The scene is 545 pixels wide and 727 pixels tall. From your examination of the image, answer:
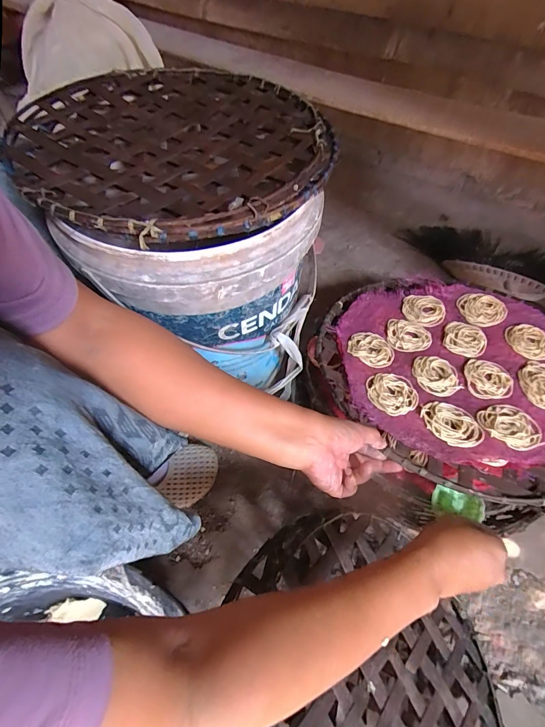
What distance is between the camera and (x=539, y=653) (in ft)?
1.583

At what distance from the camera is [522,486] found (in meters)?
0.421

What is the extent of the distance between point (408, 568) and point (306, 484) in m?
0.287

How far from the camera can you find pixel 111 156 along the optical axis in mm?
397

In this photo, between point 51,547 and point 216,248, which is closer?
point 51,547

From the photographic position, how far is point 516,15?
731mm

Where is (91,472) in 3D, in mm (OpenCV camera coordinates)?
(-99, 60, 201)

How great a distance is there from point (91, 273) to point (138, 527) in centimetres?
25.5

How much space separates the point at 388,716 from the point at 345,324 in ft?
1.542

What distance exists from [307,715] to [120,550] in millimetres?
264

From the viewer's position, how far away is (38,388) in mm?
195

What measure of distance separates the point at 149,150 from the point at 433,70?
53.5 cm

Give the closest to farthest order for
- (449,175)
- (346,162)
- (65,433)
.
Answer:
(65,433)
(449,175)
(346,162)

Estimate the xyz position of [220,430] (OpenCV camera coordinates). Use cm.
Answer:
(-4.7, 6.1, 33.3)

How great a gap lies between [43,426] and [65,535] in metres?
0.055

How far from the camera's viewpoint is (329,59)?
2.236 ft

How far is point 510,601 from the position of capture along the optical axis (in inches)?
20.19

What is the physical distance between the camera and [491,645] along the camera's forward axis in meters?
0.488

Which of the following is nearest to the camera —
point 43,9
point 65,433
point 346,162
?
point 65,433

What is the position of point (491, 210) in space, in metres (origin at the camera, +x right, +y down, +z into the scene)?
(0.600, -0.416, 0.996)

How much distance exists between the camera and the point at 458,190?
1009mm

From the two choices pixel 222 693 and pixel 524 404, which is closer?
pixel 222 693

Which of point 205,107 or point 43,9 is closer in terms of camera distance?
point 205,107
